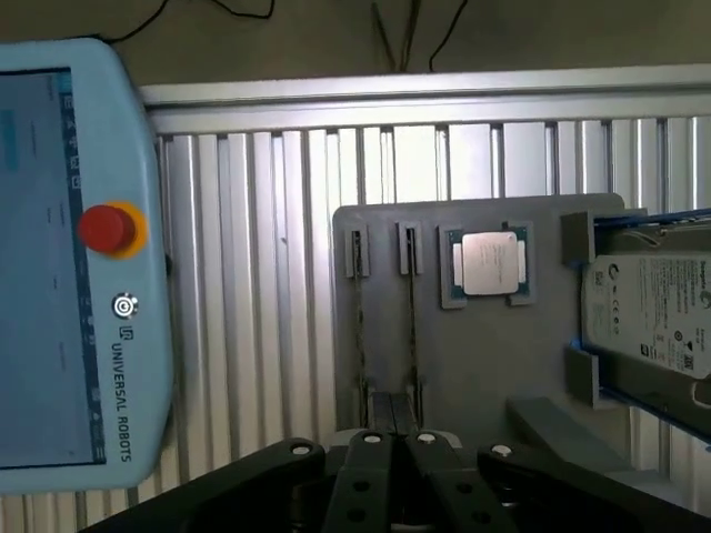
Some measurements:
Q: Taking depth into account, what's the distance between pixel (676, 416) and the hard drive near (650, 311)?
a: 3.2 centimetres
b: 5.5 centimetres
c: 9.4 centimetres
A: b: 5.5 centimetres
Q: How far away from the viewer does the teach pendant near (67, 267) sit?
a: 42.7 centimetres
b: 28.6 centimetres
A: b: 28.6 centimetres
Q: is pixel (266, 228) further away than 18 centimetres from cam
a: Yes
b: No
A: a: Yes
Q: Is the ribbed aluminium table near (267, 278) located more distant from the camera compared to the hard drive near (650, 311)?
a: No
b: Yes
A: b: Yes
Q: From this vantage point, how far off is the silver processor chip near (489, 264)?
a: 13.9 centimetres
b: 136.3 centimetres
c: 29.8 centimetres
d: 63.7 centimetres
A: c: 29.8 centimetres
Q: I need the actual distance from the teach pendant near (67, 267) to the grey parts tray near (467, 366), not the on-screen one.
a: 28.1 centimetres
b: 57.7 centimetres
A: a: 28.1 centimetres
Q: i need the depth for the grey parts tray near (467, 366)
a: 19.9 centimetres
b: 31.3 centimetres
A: b: 31.3 centimetres
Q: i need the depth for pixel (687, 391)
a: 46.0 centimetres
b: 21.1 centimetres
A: b: 21.1 centimetres
